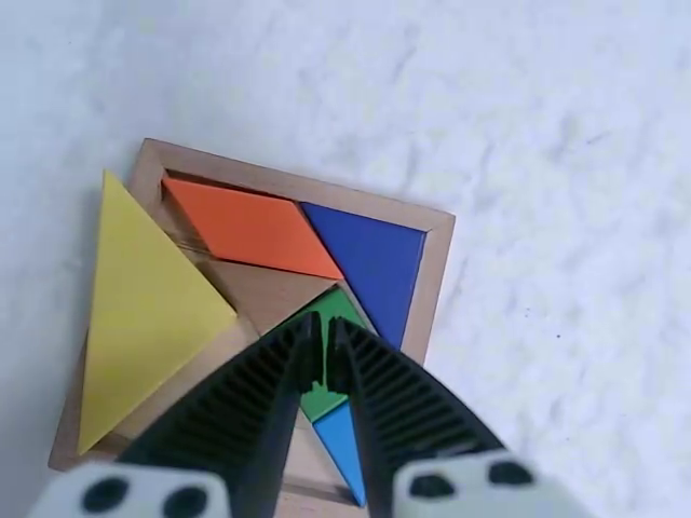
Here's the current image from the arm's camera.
Give an estimate of the distance between the surface at (685, 312) and the surface at (71, 151). [centimeters] Roughly is fine. -> 25 centimeters
Give an estimate of the distance between the surface at (451, 420) and the surface at (72, 256). [centimeters] Roughly is fine. -> 16 centimeters
Give an estimate of the distance between the surface at (334, 501) and the surface at (363, 277). [centimeters] Roughly is fine. -> 8 centimeters
If I'm looking through this camera, how far away is the surface at (363, 277) in centimeters? Roughly is fine. -> 18 centimeters
What's the distance from my viewpoint to the surface at (334, 501) in centimeters? Roughly is fine. -> 18 centimeters
In this picture, how far from the camera is the surface at (72, 256) in centimeters? Roughly is fine. -> 19 centimeters
Can you tell how far the surface at (71, 151) is from the camera in centimeters? Roughly is fine. -> 19 centimeters
distance from camera to the surface at (408, 299) in centimeters? Roughly is fine. -> 18 centimeters
